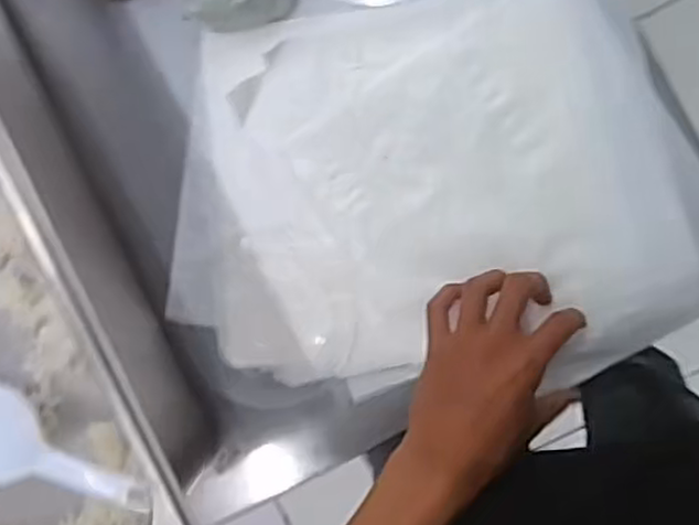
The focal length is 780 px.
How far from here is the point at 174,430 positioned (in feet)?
1.942

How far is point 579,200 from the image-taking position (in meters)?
0.540

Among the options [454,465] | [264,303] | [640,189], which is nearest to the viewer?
[454,465]

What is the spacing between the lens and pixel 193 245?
1.960ft

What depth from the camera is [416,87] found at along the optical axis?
0.546m

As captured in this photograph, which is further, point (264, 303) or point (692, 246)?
point (264, 303)

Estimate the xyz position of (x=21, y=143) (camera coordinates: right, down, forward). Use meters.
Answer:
(-0.228, -0.085, 0.562)

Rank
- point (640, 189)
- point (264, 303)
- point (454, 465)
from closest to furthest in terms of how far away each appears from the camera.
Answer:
point (454, 465) → point (640, 189) → point (264, 303)

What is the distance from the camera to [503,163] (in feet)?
1.796

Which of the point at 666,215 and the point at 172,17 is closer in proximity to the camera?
the point at 666,215

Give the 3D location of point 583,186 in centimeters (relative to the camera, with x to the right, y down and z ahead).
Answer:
(16.7, -5.4, 53.7)

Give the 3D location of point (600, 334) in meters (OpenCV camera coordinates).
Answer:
(0.180, 0.050, 0.552)

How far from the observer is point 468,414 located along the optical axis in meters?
0.480

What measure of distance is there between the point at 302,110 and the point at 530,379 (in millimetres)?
247

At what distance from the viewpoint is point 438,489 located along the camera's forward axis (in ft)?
1.519

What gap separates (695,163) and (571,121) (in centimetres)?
9.1

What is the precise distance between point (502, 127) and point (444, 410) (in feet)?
0.658

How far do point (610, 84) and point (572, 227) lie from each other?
10.4cm

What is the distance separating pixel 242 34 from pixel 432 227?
0.650 ft

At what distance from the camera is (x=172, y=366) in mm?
600

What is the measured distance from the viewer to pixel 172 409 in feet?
1.948

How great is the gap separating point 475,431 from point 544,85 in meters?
0.239
